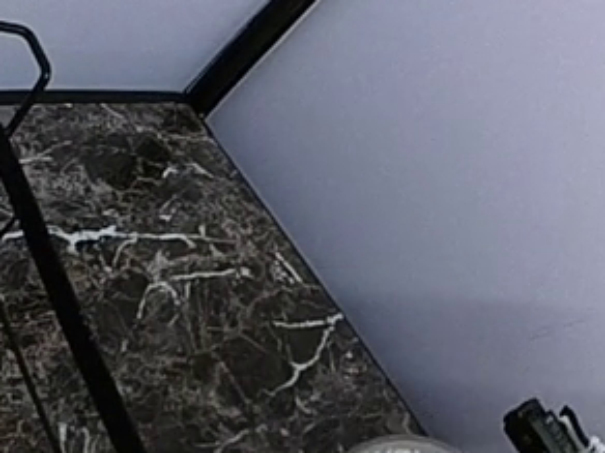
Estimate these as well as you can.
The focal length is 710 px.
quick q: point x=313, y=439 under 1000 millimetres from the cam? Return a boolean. true
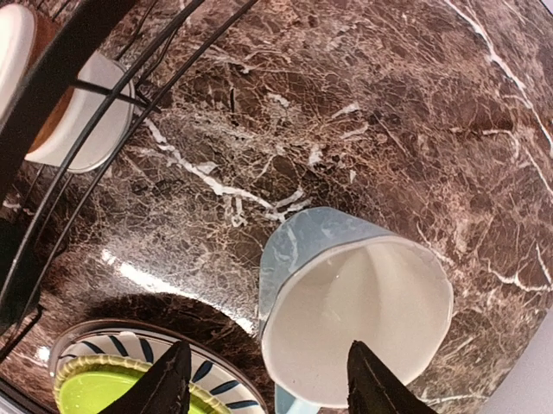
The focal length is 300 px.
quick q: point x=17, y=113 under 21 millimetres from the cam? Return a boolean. false
